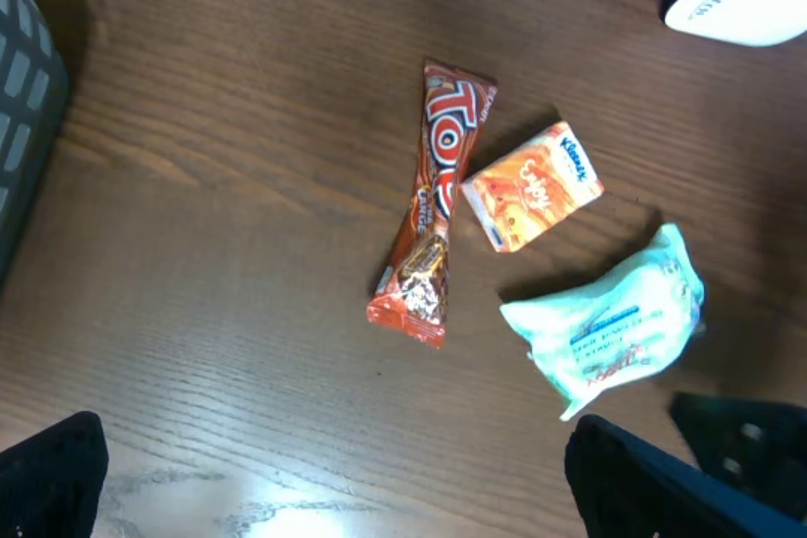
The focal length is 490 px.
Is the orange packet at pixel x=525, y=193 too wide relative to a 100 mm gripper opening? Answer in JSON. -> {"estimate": false}
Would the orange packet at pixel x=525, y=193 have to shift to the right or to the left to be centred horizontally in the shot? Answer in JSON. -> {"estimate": "left"}
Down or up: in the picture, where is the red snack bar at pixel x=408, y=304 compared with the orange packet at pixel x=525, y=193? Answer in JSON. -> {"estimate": "down"}
